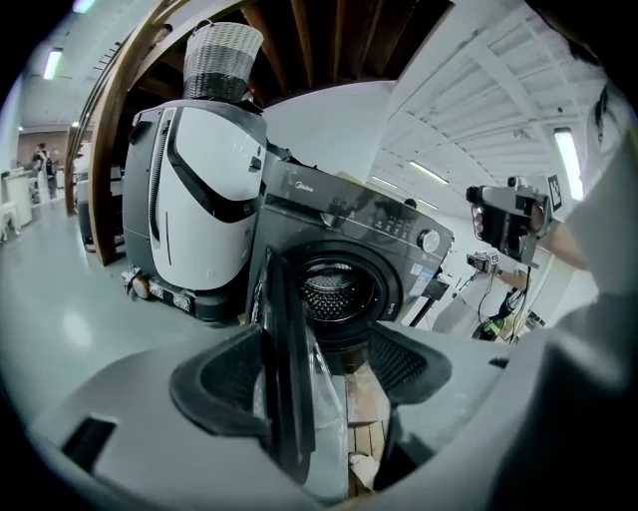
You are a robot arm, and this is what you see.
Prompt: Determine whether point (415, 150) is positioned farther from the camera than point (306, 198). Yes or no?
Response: Yes.

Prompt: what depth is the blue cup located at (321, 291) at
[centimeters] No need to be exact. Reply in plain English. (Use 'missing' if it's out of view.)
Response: missing

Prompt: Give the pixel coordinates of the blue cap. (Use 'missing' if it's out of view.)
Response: missing

